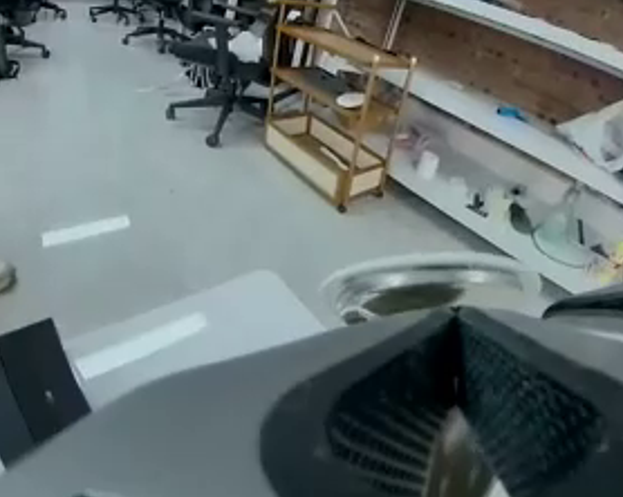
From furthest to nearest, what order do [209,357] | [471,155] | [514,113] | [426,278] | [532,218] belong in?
[471,155] > [532,218] > [514,113] > [209,357] > [426,278]

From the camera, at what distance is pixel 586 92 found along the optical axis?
3.811 feet

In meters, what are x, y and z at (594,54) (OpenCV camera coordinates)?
(0.866, -0.593, 0.685)

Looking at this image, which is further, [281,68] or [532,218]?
[281,68]

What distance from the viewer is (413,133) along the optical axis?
1824 mm

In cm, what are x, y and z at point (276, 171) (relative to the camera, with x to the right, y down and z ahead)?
(-17.8, -36.7, 170.4)

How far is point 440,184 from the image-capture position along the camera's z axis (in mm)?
1488

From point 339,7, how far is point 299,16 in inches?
38.77

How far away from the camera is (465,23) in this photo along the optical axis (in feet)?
4.98

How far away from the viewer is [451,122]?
181.2 centimetres

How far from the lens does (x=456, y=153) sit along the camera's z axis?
5.900ft

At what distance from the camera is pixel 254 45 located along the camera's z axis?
5.002 feet

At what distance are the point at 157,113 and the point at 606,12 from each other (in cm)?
249.9

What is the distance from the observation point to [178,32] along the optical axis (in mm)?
2972

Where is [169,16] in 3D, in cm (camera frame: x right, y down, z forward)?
(-147.0, -195.2, 277.8)

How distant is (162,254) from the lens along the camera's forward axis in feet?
3.98

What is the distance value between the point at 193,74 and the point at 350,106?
153.6 cm

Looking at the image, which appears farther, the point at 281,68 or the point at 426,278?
the point at 281,68

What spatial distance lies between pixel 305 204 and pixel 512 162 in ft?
3.76

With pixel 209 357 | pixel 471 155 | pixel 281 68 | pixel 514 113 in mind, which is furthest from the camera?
pixel 471 155

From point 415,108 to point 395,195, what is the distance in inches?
27.54

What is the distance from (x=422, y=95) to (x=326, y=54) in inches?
30.04

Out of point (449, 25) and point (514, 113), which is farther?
point (449, 25)
